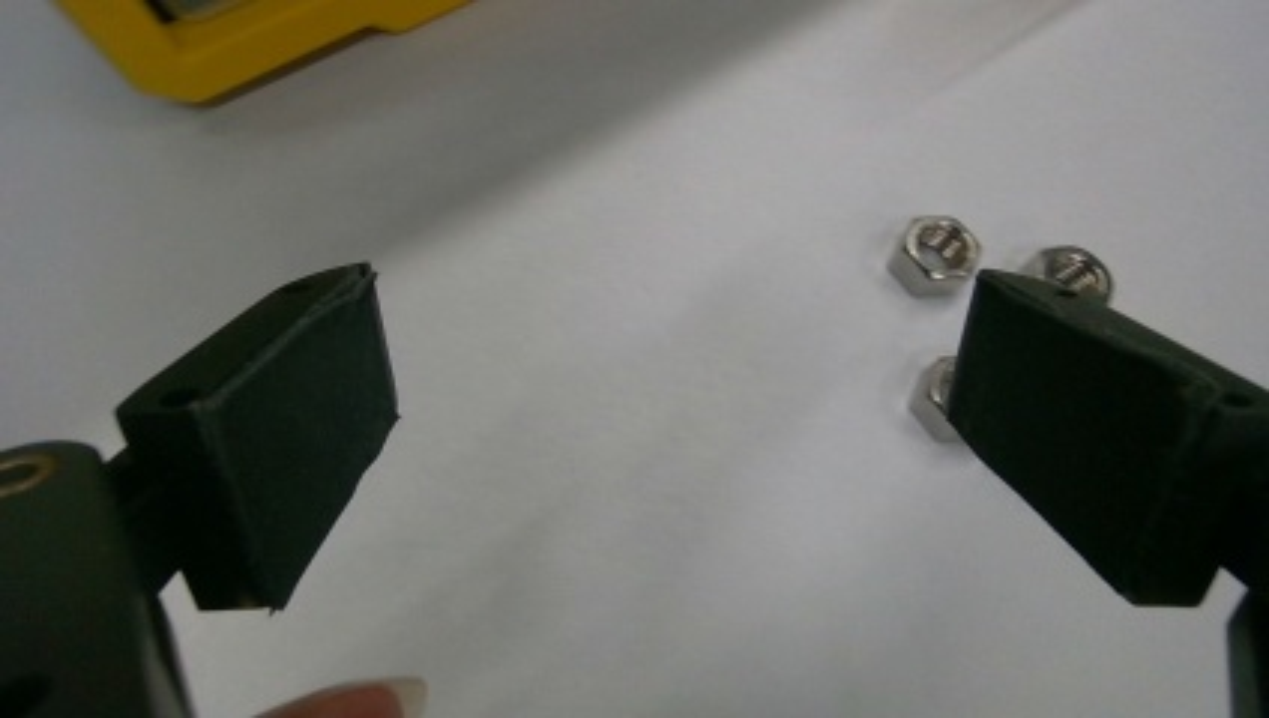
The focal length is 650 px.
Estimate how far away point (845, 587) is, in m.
0.16
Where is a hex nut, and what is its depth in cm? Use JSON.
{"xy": [941, 249], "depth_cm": 18.7}
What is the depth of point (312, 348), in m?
0.08
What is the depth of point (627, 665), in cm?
15.2
